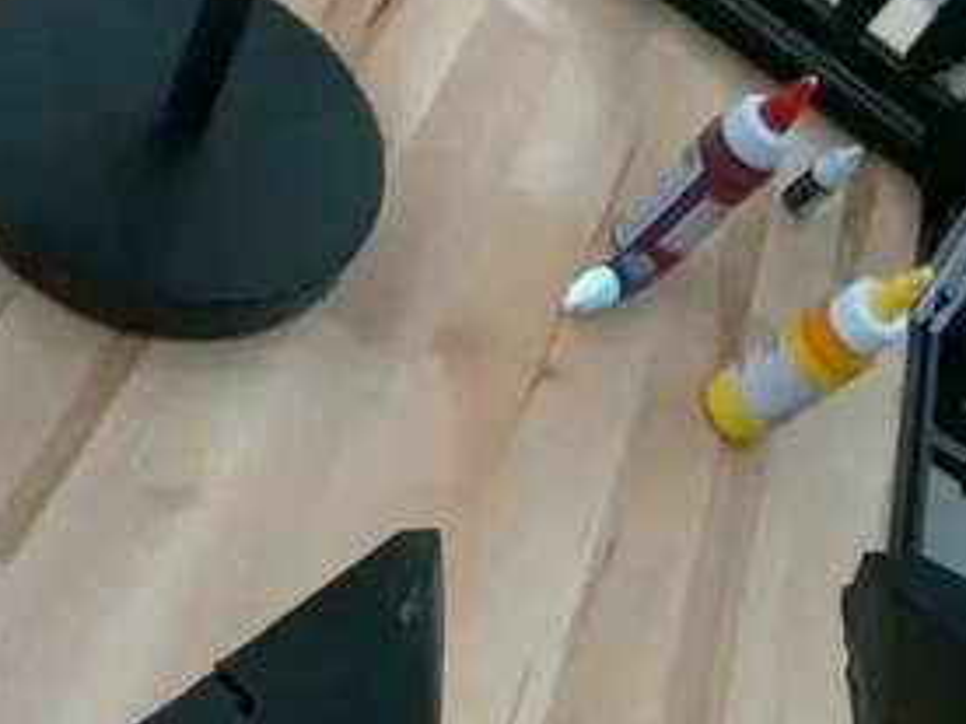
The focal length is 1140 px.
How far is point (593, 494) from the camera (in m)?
0.448
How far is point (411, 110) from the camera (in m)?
0.491
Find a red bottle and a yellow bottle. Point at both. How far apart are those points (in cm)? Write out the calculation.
Red bottle: at (701, 183), depth ≈ 46.9 cm
Yellow bottle: at (803, 362), depth ≈ 45.5 cm
Offset in the image plane ≈ 8.4 cm
Depth offset = 46.9 − 45.5 = 1.4 cm
Distance = √(offset in the image plane² + depth offset²) = √(8.4² + 1.4²) = 8.5 cm
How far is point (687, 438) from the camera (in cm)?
48.7
